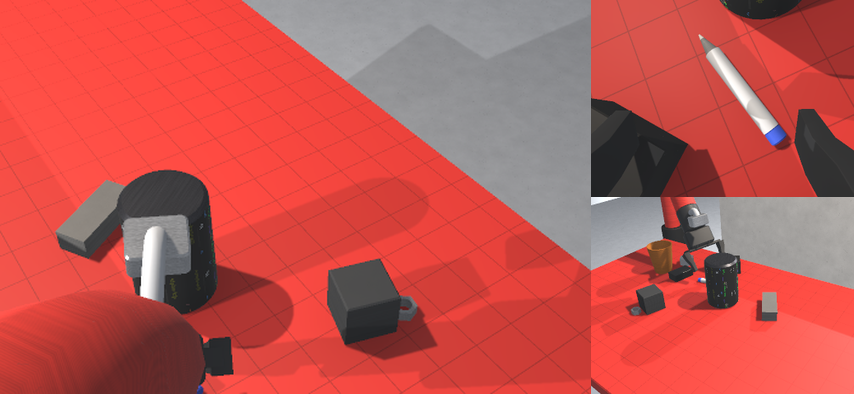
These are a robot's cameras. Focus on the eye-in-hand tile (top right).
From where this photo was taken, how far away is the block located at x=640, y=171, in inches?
Close to 4.8 inches.
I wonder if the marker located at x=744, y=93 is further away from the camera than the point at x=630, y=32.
no
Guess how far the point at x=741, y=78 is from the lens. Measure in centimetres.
The camera is 14.5 centimetres from the point at x=741, y=78.
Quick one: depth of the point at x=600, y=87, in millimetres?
171 millimetres.
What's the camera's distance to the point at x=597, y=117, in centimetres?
Its depth is about 12.8 centimetres.
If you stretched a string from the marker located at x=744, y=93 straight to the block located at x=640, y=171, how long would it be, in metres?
Roughly 0.071 metres in a straight line.
